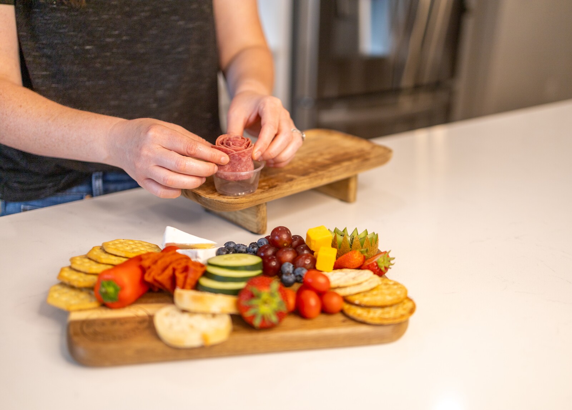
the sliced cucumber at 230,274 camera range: 67.7 centimeters.
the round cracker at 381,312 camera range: 67.2 centimeters.
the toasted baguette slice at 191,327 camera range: 64.1 centimeters.
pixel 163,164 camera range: 78.1 centimeters.
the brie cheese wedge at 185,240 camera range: 74.9 centimeters.
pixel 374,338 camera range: 66.6 centimeters.
